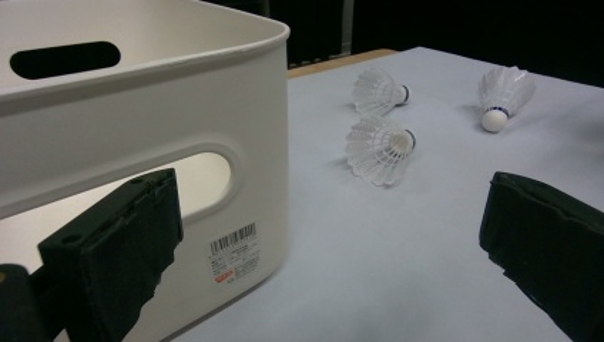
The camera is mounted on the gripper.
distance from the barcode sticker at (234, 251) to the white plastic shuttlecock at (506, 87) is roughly 37.3 cm
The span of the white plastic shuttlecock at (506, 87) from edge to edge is 6.8 cm.
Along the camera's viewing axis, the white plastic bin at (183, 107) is 10.8 cm out.
